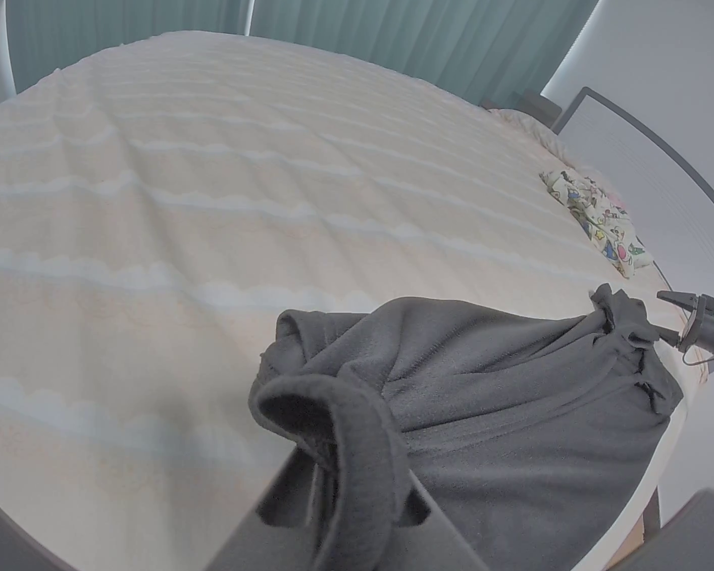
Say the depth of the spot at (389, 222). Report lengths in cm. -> 21.7 centimeters
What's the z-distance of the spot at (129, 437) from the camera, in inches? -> 3.0 inches
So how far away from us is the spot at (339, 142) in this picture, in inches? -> 11.2 inches
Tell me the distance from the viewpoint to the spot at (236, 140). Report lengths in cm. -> 22.1 centimeters
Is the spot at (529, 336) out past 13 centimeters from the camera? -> yes
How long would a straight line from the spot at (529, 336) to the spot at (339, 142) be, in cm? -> 27.7 centimeters
